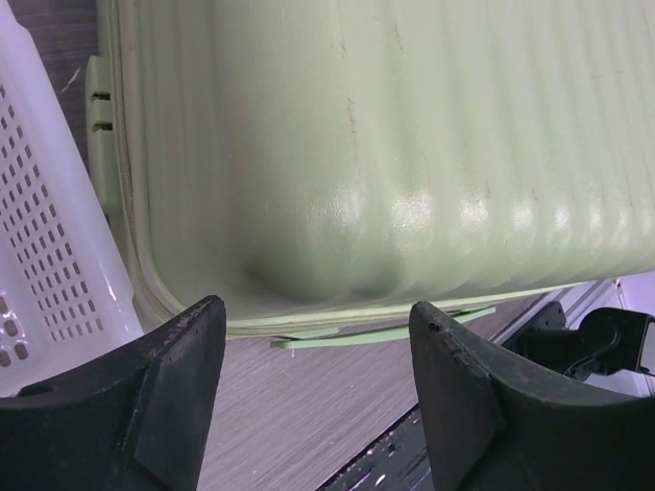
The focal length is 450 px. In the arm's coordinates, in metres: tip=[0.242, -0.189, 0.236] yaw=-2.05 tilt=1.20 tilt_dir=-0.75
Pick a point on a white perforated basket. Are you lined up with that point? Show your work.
White perforated basket: at (8, 292)
Where the gripper would land if lowered straight down: (315, 306)
Gap right in the picture ≈ -0.088 m
Gap up in the picture ≈ 0.024 m
Picture right, in the arm's axes = (cos(yaw), sin(yaw)) = (cos(-2.05), sin(-2.05)) = (-0.461, -0.887)
Picture up, in the arm's axes = (-sin(yaw), cos(yaw)) = (0.887, -0.461)
Move = gap right × picture right + gap up × picture up = -0.088 × (-0.461, -0.887) + 0.024 × (0.887, -0.461) = (0.062, 0.067) m
New position = tip + move = (0.242, -0.189) + (0.062, 0.067) = (0.304, -0.122) m
Length of the move = √(0.062² + 0.067²) = 0.091 m
Lined up (within 0.02 m)? 0.091 ≥ 0.02, so no
